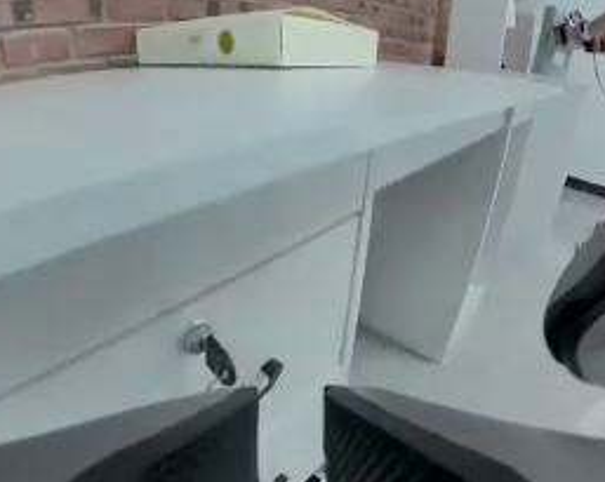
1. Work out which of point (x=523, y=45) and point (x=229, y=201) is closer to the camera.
Point (x=229, y=201)
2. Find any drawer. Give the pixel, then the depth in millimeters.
(x=144, y=353), 160 mm
